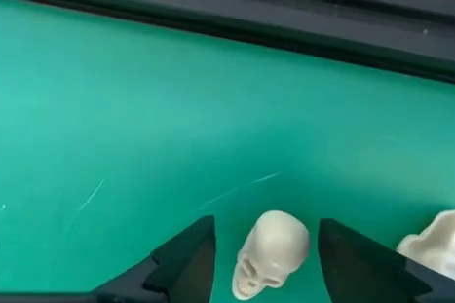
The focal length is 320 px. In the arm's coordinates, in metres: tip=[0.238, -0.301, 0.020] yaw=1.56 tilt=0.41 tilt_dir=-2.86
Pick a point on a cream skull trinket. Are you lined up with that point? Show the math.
Cream skull trinket: at (271, 255)
Where the gripper would land: (269, 230)
Error right in the picture ≈ 0.001 m
Error up in the picture ≈ -0.008 m
Picture right, in the arm's axes = (cos(yaw), sin(yaw)) = (cos(1.56), sin(1.56)) = (0.011, 1.000)
Picture up, in the arm's axes = (-sin(yaw), cos(yaw)) = (-1.000, 0.011)
Move = error right × picture right + error up × picture up = 0.001 × (0.011, 1.000) + (-0.008) × (-1.000, 0.011) = (0.008, 0.001) m
Goal = tip + move = (0.238, -0.301) + (0.008, 0.001) = (0.246, -0.300) m
Distance to move = √(0.008² + 0.001²) = 0.008 m
Lined up (within 0.02 m)? 0.008 < 0.02, so yes
